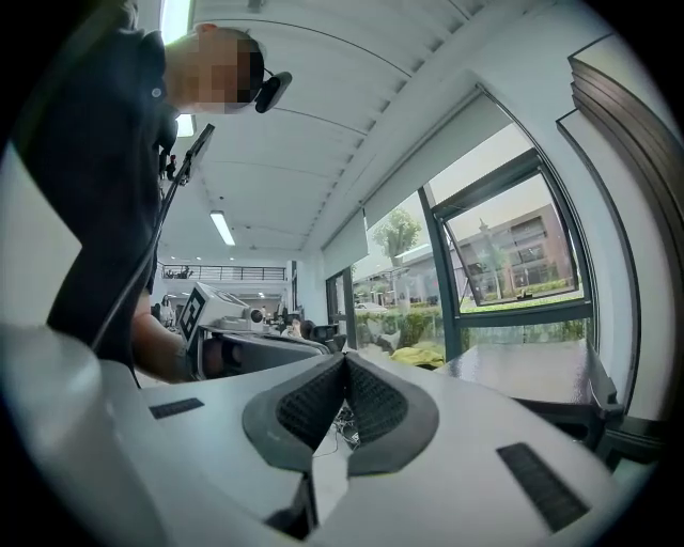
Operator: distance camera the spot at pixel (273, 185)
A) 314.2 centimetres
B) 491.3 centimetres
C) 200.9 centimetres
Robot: C) 200.9 centimetres
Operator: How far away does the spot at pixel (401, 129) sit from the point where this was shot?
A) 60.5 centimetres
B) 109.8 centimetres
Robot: B) 109.8 centimetres
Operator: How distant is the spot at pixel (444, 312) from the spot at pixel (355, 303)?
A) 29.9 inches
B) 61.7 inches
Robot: B) 61.7 inches
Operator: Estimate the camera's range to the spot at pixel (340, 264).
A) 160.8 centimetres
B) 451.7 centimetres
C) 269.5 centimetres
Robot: C) 269.5 centimetres
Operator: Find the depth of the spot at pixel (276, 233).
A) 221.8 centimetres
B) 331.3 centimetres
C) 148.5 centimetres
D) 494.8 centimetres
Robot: B) 331.3 centimetres
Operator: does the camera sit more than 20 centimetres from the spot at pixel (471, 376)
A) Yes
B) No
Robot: A) Yes
